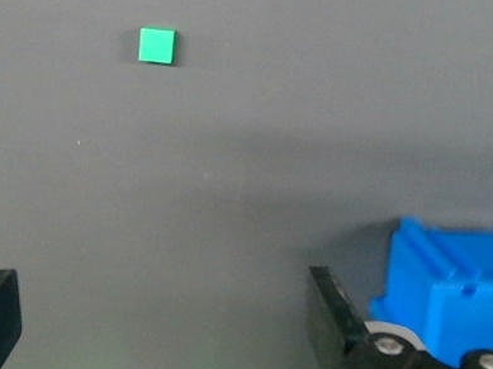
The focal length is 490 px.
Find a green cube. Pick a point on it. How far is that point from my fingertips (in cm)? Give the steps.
Where the fingertips would meet: pixel (164, 300), depth ≈ 16.4 cm
Green cube: pixel (156, 48), depth ≈ 53.7 cm
Ahead = object depth - fingertip depth = 53.7 - 16.4 = 37.3 cm
Right of the fingertips ≈ -3.2 cm
Down from the fingertips ≈ -13.4 cm
Total distance = √(ahead² + right² + down²) = √(37.3² + (-3.2)² + (-13.4)²) = 39.8 cm
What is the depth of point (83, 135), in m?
0.592
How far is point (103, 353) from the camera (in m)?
0.663
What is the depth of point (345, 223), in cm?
61.3
